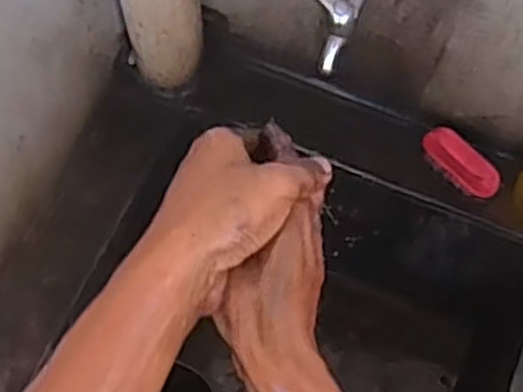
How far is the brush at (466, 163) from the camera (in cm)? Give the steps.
Opposite edges: (426, 133), (495, 195)
True size across the line of sight ≈ 13.5 cm
Apparent size = sqrt((495 - 426)^2 + (195 - 133)^2) = 93 px
Focal length ≈ 790 px
Distance = focal length * true size / apparent size = 790 * 13.5 / 93 = 114.7 cm
